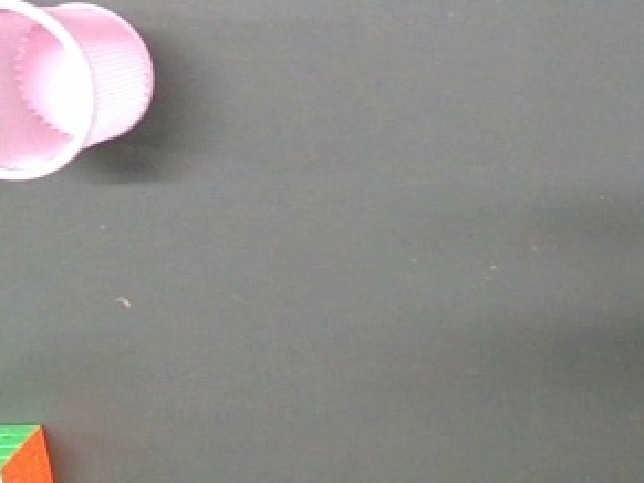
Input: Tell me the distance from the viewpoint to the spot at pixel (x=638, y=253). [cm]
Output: 51.4cm.
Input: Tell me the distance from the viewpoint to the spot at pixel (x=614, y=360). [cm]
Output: 53.6cm.
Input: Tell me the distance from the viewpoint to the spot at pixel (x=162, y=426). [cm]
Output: 60.2cm.
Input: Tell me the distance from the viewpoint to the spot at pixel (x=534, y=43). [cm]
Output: 49.1cm.
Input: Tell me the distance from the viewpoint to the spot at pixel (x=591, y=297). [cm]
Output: 52.8cm.
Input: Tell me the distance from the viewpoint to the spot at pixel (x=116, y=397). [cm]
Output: 60.1cm.
